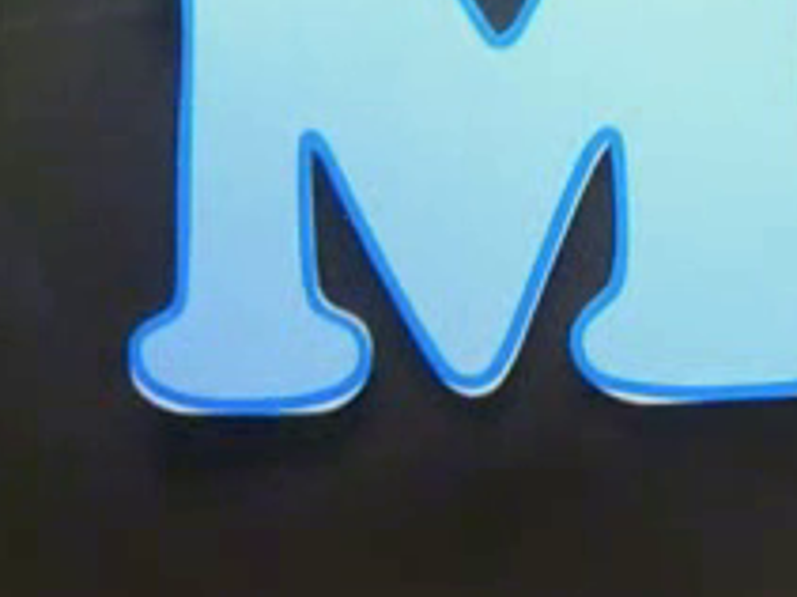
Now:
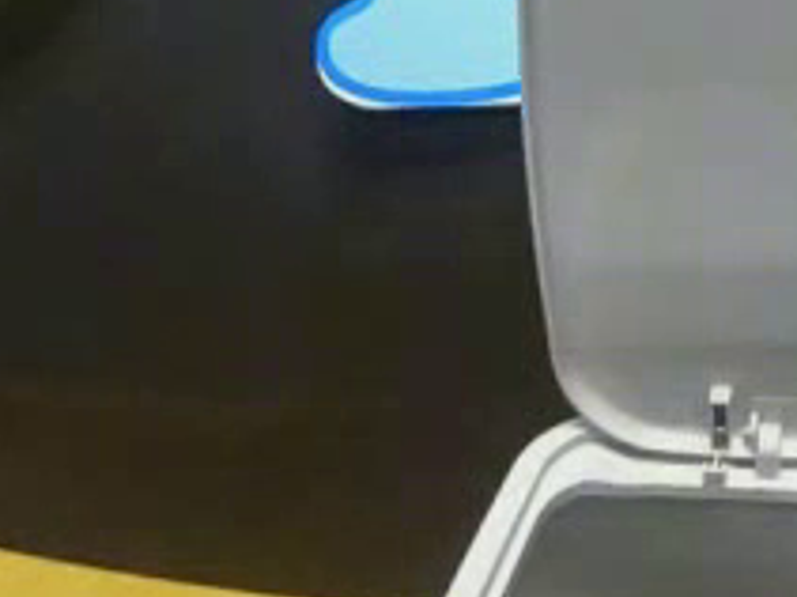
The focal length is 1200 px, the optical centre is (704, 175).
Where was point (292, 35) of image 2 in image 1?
[109, 338]
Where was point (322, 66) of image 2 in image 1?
[136, 371]
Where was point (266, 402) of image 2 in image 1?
out of view
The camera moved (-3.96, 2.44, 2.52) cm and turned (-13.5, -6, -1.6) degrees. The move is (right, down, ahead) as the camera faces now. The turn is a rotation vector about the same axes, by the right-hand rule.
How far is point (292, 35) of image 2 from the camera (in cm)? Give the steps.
In image 1: (109, 338)
Lens distortion: too large to triangulate
Depth by eye ≈ 51.5 cm
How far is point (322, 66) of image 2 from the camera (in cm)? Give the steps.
In image 1: (136, 371)
Lens distortion: too large to triangulate
Depth by eye ≈ 50.5 cm
